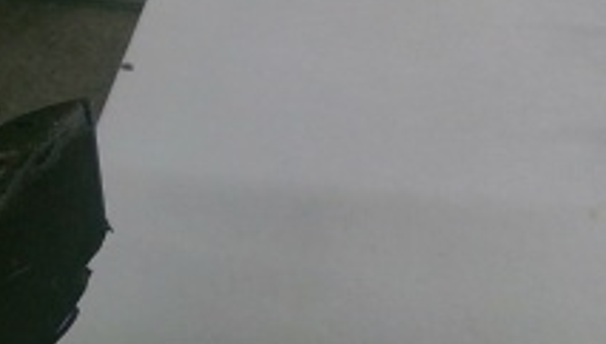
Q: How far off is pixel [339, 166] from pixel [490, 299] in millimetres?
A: 59 mm
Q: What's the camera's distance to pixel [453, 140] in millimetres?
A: 204 mm
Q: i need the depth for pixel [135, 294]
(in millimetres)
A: 159 mm
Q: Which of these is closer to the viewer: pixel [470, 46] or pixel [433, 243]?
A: Pixel [433, 243]
